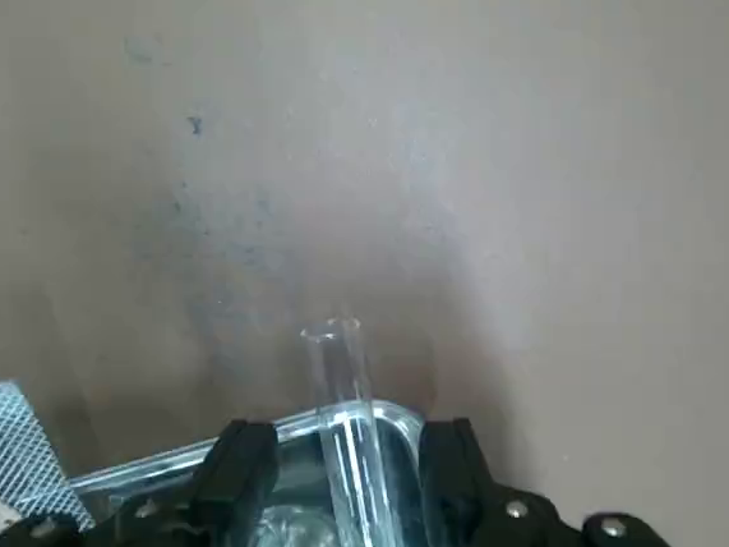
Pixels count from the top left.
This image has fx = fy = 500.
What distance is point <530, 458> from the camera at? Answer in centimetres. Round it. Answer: 18 cm
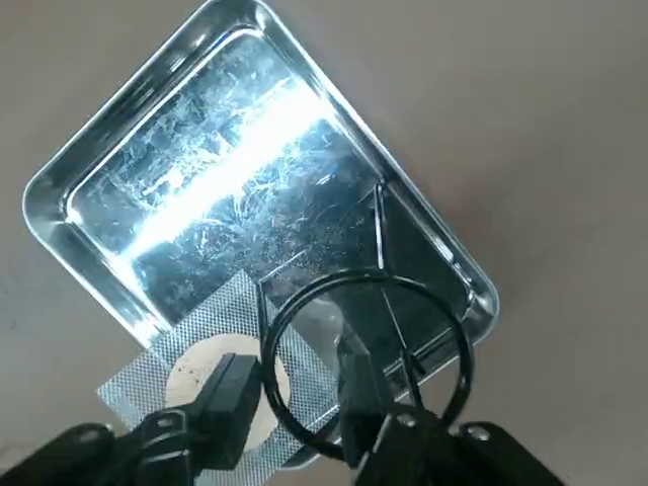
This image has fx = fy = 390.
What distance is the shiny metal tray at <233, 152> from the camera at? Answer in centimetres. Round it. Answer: 25 cm
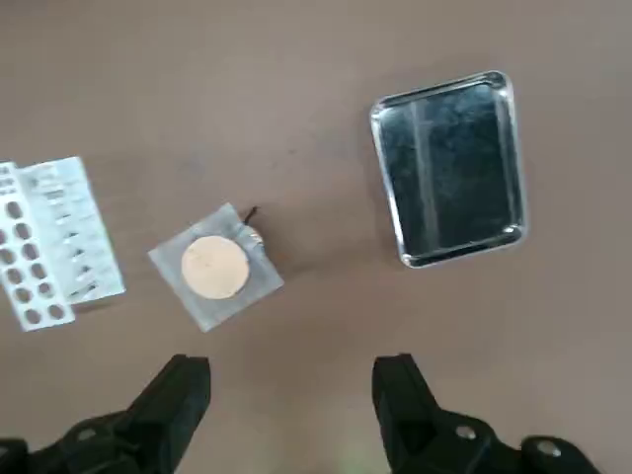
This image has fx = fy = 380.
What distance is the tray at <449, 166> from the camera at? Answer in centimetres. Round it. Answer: 58 cm
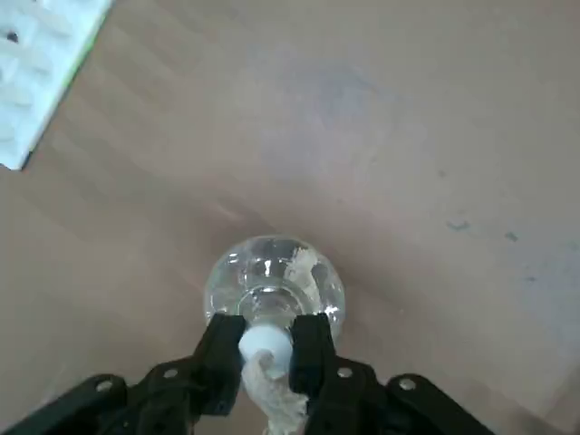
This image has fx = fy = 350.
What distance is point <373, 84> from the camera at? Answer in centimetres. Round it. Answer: 23 cm
